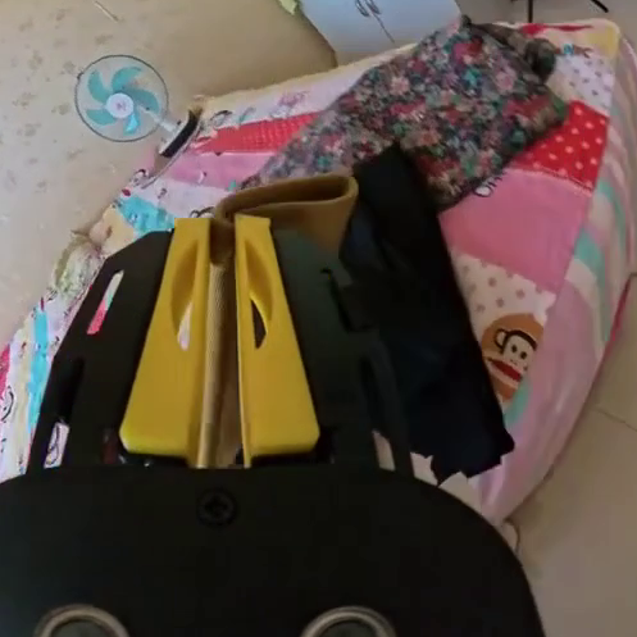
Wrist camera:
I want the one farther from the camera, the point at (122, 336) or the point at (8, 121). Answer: The point at (8, 121).
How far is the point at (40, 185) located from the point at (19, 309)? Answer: Approx. 681 mm.
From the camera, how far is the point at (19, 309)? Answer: Approx. 1439 mm.
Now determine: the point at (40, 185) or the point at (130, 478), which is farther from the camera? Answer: The point at (40, 185).
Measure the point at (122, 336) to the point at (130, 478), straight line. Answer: Approx. 34 mm.
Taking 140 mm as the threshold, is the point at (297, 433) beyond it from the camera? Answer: No.
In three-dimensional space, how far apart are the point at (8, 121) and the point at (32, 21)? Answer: Approx. 522 mm.
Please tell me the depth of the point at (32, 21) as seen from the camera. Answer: Approx. 883 mm.
